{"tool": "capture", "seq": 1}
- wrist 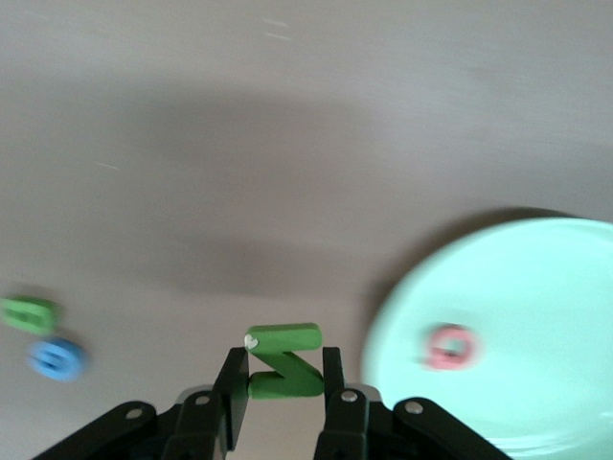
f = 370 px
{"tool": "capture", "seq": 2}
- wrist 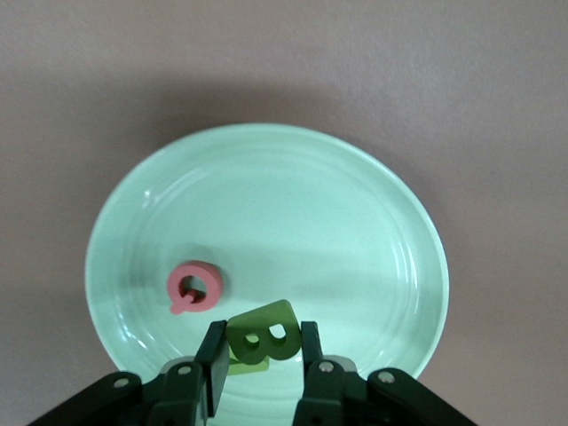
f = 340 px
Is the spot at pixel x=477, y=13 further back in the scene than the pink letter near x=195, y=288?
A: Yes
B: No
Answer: B
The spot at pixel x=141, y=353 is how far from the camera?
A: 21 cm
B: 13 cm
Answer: A
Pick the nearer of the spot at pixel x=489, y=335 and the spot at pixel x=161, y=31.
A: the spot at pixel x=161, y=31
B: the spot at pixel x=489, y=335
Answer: A
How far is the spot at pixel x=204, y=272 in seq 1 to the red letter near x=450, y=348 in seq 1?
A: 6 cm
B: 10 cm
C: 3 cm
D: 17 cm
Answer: D
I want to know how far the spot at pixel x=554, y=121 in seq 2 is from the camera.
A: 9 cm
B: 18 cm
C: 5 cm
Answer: B
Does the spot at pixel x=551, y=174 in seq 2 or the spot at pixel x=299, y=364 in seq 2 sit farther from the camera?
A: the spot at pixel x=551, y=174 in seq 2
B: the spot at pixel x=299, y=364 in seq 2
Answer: B
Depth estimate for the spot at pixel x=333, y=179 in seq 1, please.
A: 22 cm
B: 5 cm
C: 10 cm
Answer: A
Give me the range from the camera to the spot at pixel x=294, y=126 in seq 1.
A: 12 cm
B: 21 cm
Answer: B
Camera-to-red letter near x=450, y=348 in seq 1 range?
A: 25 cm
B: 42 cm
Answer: A
